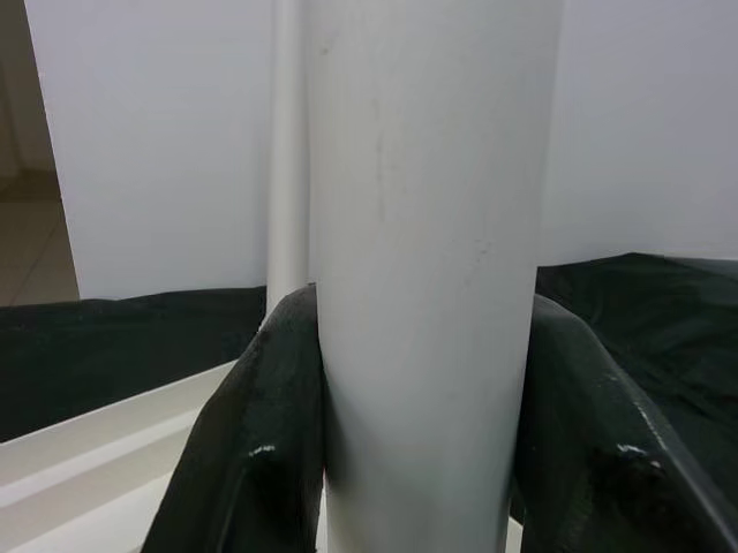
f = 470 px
what depth is pixel (461, 519) at
Measured from the camera, pixel (461, 519) is 68 millimetres away.
Along the viewing direction, how far away is pixel (529, 280)?
Along the camera's viewing axis, pixel (529, 280) is 65 millimetres out.
How far from the camera would you say the white table leg at (426, 232) is?
In camera coordinates, the white table leg at (426, 232) has a depth of 58 millimetres.
How far is pixel (564, 323) to pixel (531, 470)?
From pixel (564, 323) to pixel (531, 470) it is 22 millimetres.
How far away does pixel (356, 309) sit from the point where this was shot?
From the lens, pixel (356, 309) is about 64 millimetres away.
